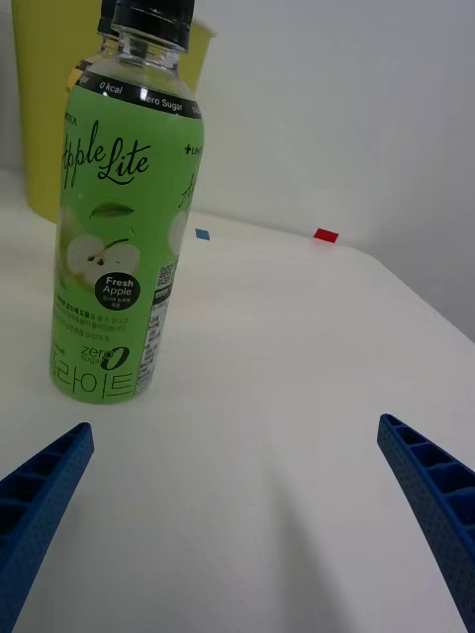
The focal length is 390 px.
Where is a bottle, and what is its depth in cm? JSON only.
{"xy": [133, 148], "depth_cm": 15.8}
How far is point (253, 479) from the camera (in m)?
0.218
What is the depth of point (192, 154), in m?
0.173
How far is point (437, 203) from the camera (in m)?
0.694
